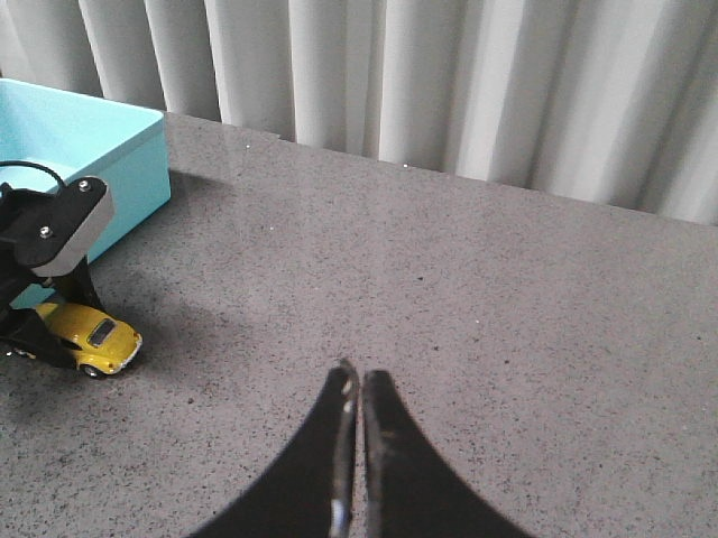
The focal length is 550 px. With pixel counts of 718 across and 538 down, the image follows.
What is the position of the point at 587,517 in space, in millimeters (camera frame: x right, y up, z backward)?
(146, -170, -362)

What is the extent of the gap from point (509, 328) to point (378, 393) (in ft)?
1.357

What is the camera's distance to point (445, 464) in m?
0.076

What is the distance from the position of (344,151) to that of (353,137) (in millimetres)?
27

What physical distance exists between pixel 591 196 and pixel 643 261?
0.428ft

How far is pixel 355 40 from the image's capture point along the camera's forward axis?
667mm

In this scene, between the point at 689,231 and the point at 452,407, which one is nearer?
the point at 452,407

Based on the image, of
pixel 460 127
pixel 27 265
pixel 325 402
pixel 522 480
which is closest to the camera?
pixel 325 402

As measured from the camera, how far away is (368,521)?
63mm

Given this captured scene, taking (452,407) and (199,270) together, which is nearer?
(452,407)

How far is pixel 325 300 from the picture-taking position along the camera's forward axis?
51.3 centimetres

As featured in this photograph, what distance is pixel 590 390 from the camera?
439mm

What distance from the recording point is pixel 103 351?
16.75 inches

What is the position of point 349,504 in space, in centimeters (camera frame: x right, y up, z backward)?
(-0.2, -3.7, -8.3)

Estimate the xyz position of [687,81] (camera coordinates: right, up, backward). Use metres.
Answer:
(0.341, 0.185, -0.584)

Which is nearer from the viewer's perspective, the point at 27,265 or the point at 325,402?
the point at 325,402

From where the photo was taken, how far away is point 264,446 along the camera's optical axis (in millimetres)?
397

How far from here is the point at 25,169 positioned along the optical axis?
67.4cm

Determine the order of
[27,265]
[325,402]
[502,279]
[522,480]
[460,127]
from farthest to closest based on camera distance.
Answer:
[460,127]
[502,279]
[522,480]
[27,265]
[325,402]

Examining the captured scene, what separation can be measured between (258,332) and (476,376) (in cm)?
19.0

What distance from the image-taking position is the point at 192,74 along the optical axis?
0.777 meters

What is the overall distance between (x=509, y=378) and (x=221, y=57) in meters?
0.548

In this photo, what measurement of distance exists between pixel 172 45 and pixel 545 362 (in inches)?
24.70
